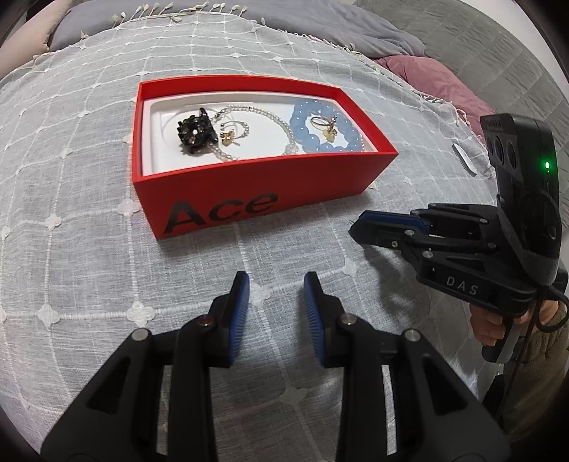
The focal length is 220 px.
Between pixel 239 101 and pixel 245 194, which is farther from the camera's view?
pixel 239 101

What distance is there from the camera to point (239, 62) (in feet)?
0.861

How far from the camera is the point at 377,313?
14.1 centimetres

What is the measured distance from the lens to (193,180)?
0.090m

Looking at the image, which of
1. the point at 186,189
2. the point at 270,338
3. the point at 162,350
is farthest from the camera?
the point at 270,338

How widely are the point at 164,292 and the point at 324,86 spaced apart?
8.26 inches

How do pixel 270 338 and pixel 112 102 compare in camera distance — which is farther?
pixel 112 102

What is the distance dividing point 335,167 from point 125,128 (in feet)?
0.598

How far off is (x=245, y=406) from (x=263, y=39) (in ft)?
1.935

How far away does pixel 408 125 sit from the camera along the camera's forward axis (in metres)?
0.330

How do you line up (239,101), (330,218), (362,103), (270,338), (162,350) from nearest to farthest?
(162,350)
(270,338)
(239,101)
(330,218)
(362,103)

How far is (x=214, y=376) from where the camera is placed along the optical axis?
0.315 feet

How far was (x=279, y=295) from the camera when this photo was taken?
0.427 feet

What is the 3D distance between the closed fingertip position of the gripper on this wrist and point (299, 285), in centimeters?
1.7

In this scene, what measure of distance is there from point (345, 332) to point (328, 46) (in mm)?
722

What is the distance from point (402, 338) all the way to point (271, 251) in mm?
96

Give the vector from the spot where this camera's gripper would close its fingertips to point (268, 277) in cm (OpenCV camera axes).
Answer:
(-0.4, -0.2, 0.3)

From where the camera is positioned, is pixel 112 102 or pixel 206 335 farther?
pixel 112 102

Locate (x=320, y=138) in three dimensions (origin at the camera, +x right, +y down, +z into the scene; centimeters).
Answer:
(3.3, -6.4, 15.3)

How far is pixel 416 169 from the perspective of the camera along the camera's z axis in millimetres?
256

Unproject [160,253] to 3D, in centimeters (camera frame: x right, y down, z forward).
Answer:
(-6.9, 1.8, 11.9)

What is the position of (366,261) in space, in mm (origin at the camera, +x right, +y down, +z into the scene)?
(71, 29, 159)

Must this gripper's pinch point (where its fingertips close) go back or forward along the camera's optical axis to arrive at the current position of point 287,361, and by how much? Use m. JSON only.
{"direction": "back", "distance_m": 0.020}

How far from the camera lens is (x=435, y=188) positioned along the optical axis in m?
0.250

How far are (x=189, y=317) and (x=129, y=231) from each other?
0.066 meters

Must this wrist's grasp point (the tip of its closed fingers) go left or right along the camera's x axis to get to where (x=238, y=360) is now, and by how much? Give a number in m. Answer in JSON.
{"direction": "left", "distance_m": 0.021}

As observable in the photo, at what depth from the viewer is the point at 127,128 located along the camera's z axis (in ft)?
0.496
